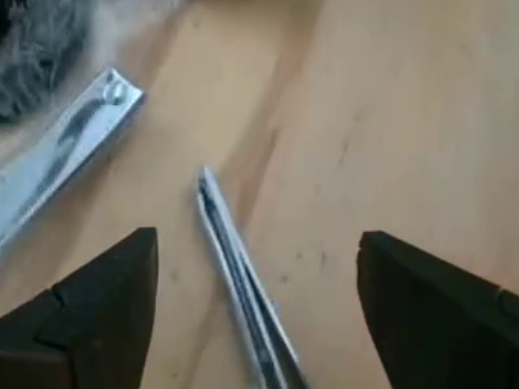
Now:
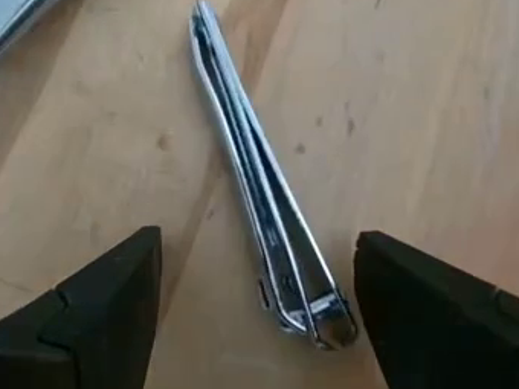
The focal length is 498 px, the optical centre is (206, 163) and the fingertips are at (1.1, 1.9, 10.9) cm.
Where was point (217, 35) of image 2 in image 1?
[216, 192]
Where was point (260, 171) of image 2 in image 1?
[251, 298]
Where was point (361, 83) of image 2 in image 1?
[330, 224]
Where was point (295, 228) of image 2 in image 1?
[281, 348]
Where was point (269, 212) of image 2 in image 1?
[259, 333]
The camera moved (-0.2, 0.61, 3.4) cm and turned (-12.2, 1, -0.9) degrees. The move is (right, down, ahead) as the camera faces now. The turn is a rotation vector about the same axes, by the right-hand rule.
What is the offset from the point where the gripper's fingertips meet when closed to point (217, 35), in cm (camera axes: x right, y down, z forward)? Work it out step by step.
In image 1: (216, 192)
Lens distortion: small
Without the rotation = (216, 192) rotated by (12.2, -1, 0.9) degrees = (208, 85)
Parallax in y = 85 - 35 = 50 px
Pixels from centre = 85 - 163 = -78 px
Depth = (focal length * move down - pixels from centre * move ahead) / parallax = (498 * 0.61 - (-78) * 3.4) / 50 = (303.78 - (-265.2)) / 50 = 568.98 / 50 = 11.4 cm
Right of the camera = (x - centre x) * depth / focal length = (217 - 206) * 11.4 / 498 = 0.3 cm
Down from the camera = (y - centre y) * depth / focal length = (35 - 163) * 11.4 / 498 = -2.9 cm
Offset = (right, down, depth) - fingertips = (0.3, -2.9, 11.4) - (1.1, 1.9, 10.9) = (-0.8, -4.8, 0.5) cm
If I closed now, would that point be between the fingertips? no
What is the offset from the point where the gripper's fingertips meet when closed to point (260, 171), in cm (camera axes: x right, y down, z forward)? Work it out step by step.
In image 1: (251, 298)
Lens distortion: small
Without the rotation = (251, 298) rotated by (12.2, -1, 0.9) degrees = (240, 189)
Parallax in x = 240 - 260 = -20 px
Pixels from centre = 240 - 206 = 34 px
Depth = (focal length * move right - pixels from centre * move ahead) / parallax = (498 * (-0.2) - 34 * 3.4) / (-20) = (-99.6 - 115.6) / (-20) = -215.2 / (-20) = 10.8 cm
Right of the camera = (x - centre x) * depth / focal length = (260 - 206) * 10.8 / 498 = 1.2 cm
Down from the camera = (y - centre y) * depth / focal length = (171 - 163) * 10.8 / 498 = 0.2 cm
Offset = (right, down, depth) - fingertips = (1.2, 0.2, 10.8) - (1.1, 1.9, 10.9) = (0.1, -1.7, -0.1) cm
If I closed now, would that point be between the fingertips? maybe
